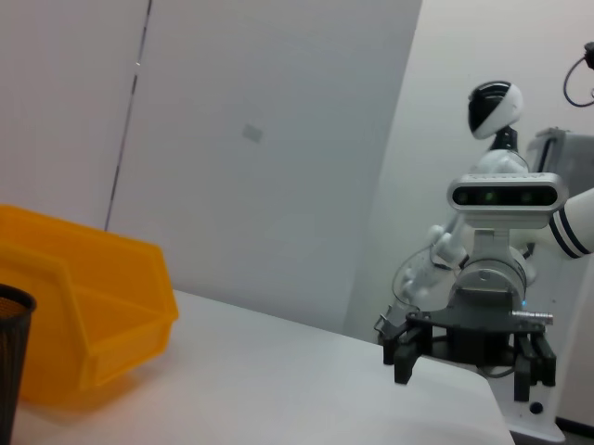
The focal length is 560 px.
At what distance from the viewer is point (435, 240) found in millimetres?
2080

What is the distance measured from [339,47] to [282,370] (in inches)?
19.05

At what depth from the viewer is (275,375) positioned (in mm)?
608

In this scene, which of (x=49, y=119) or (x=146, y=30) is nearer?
(x=49, y=119)

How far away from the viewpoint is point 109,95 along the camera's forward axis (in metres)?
0.822

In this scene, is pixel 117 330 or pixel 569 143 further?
pixel 569 143

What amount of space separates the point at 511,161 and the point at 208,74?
133.9cm

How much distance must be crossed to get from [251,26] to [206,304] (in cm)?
42.2

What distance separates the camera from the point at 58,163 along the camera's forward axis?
0.735 meters

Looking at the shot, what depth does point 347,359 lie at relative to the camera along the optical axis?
2.347 feet

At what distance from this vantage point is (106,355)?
44.2 centimetres

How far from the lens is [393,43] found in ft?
2.740

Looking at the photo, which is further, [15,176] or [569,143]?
[569,143]

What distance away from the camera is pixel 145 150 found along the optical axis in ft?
2.906

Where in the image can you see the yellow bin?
[83,315]

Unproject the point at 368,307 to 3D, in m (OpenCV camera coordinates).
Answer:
(0.339, 0.363, 2.482)

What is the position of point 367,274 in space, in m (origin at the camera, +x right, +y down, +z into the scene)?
(0.334, 0.219, 2.475)

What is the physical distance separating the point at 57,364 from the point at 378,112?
584mm
